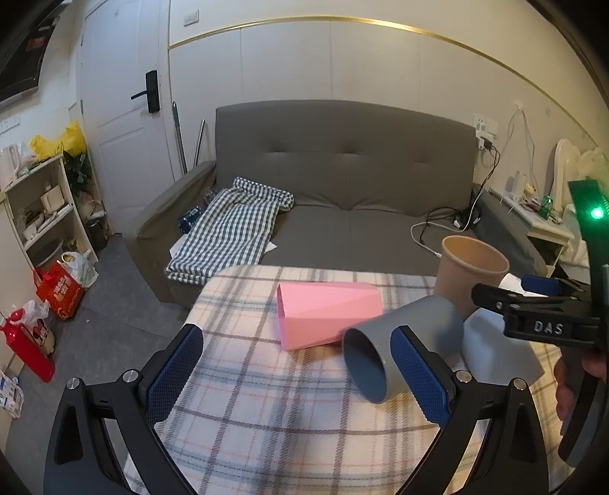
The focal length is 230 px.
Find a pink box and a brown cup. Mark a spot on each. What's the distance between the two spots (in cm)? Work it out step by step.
Pink box: pixel (314, 312), depth ≈ 19.3 cm
Brown cup: pixel (466, 255), depth ≈ 23.3 cm
Difference across the image ≈ 20.1 cm
Depth difference = 23.3 - 19.3 = 4.0 cm
Distance = √(difference across the image² + depth difference²) = √(20.1² + 4.0²) = 20.5 cm
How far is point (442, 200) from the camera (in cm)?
84.5
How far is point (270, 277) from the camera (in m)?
0.310
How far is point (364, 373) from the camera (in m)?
0.191
